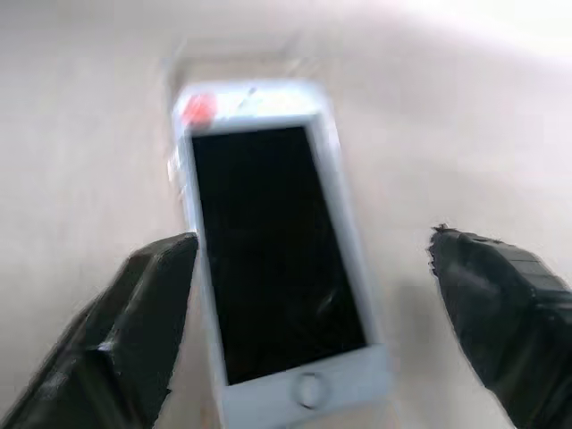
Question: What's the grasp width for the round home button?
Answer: 0.011 m

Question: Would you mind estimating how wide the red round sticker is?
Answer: 0.012 m

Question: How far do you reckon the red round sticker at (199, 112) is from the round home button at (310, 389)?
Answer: 0.109 m

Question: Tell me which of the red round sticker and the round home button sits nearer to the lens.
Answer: The round home button

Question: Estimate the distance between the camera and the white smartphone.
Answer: 0.118 m

